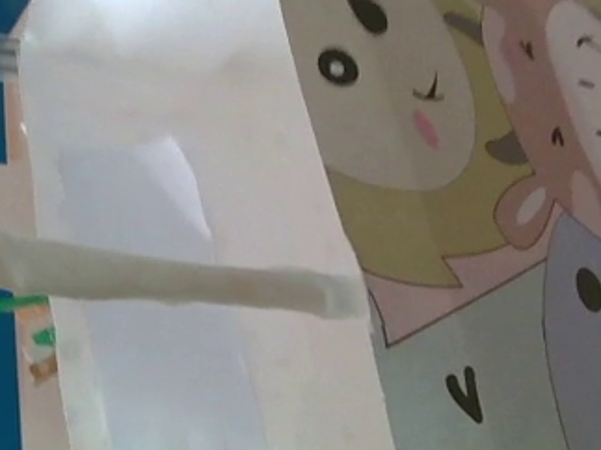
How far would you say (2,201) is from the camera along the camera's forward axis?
0.862m

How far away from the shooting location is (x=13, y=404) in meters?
0.832

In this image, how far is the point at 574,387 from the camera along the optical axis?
3.93 inches

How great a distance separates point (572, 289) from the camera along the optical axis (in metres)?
0.108

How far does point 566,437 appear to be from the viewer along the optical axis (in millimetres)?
95

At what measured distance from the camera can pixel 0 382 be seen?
32.64 inches

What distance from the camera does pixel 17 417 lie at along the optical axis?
2.727 ft
